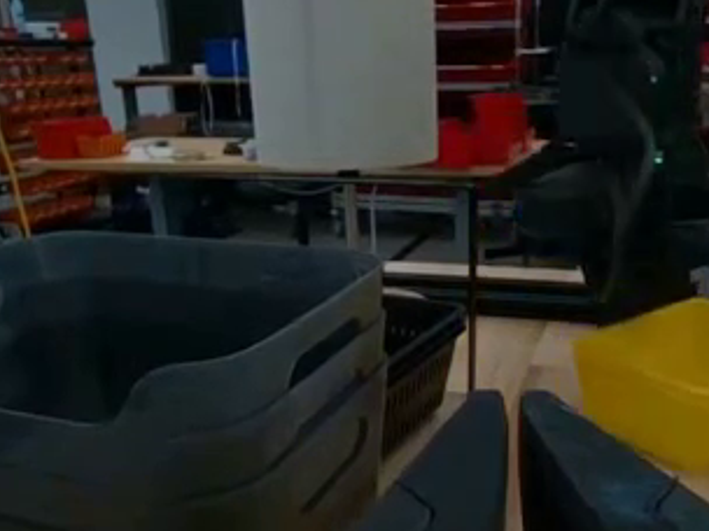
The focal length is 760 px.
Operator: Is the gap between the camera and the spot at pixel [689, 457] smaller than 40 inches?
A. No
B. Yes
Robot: B
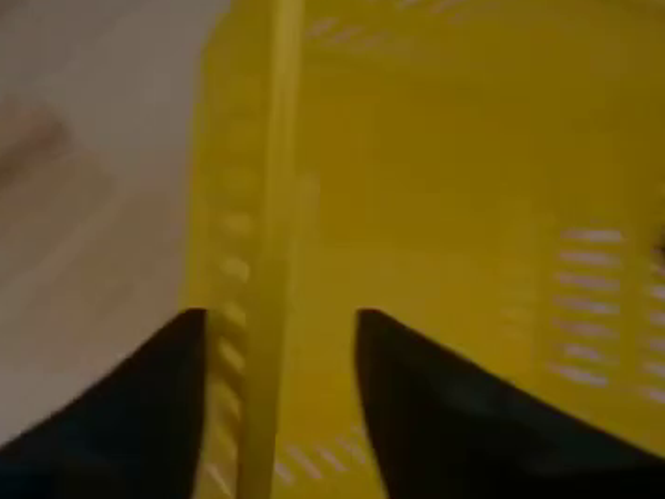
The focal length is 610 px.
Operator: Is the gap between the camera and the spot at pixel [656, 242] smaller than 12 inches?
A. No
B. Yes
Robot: B
